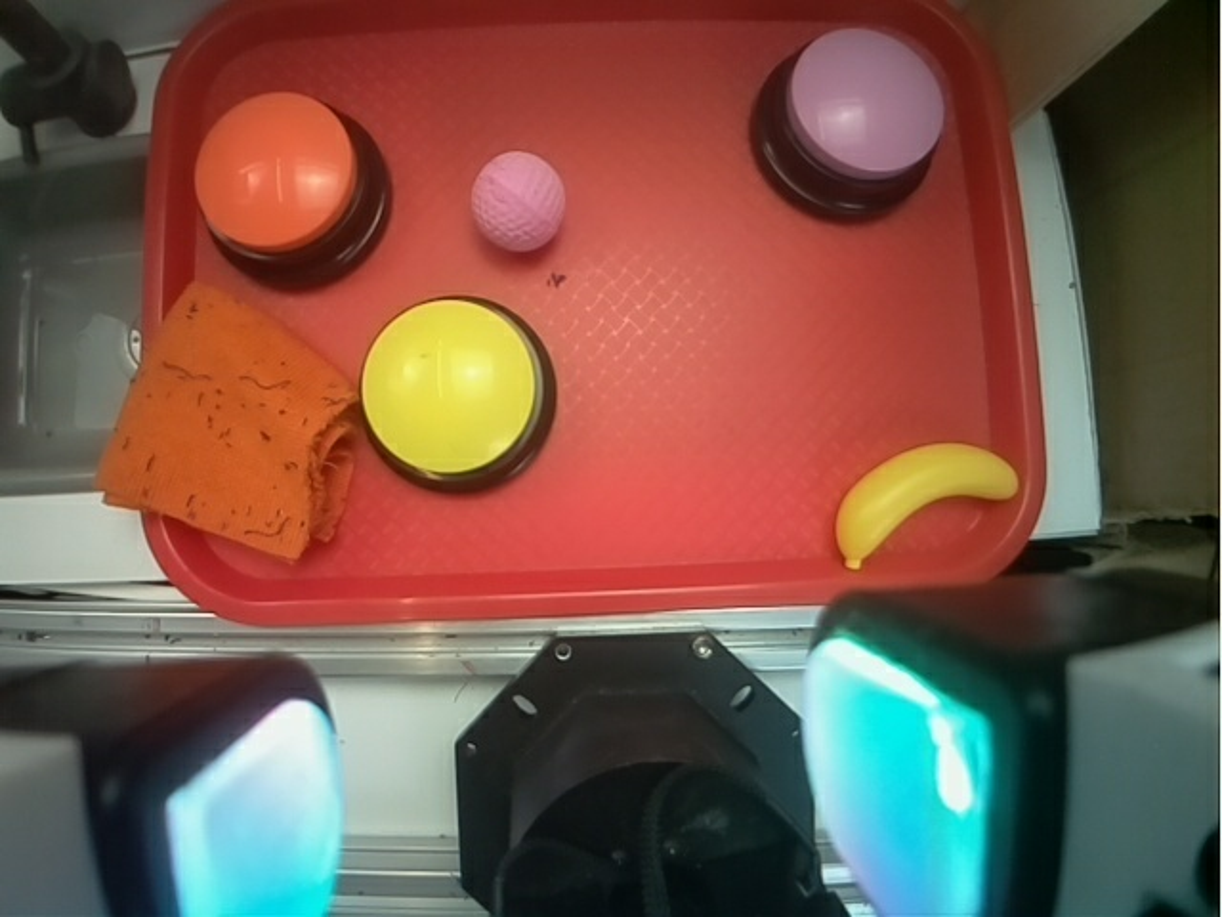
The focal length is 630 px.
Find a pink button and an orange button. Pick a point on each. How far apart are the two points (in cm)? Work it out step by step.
Pink button: pixel (862, 111), depth ≈ 26.0 cm
Orange button: pixel (289, 174), depth ≈ 25.5 cm
Gap across the image ≈ 24.4 cm
Depth gap = 26.0 - 25.5 = 0.5 cm
Total distance = √(gap across the image² + depth gap²) = √(24.4² + 0.5²) = 24.4 cm
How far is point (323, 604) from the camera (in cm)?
26.7
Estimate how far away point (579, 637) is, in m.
0.272
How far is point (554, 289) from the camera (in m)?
0.287
